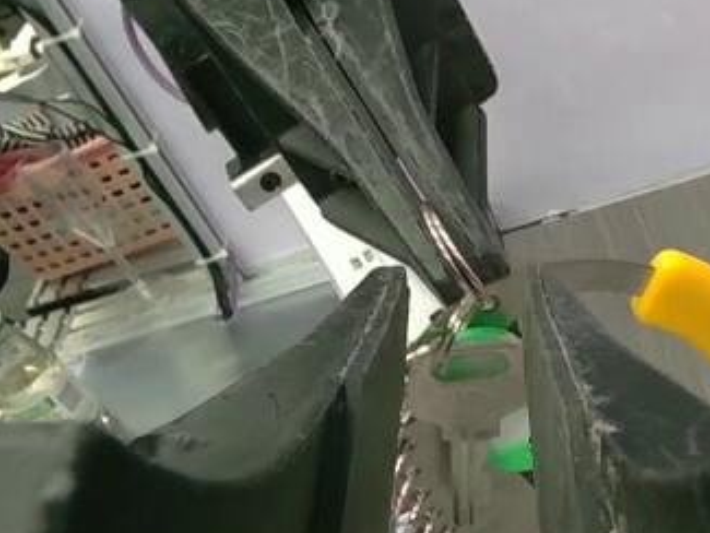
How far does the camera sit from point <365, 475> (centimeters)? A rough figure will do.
approximately 10 cm
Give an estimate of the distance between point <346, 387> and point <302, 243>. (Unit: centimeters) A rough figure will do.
approximately 86 cm
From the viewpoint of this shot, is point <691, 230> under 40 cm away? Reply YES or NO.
NO
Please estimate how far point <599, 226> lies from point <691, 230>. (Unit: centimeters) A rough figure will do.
approximately 9 cm
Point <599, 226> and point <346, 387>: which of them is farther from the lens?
point <599, 226>
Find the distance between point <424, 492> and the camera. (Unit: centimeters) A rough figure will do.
approximately 18 cm
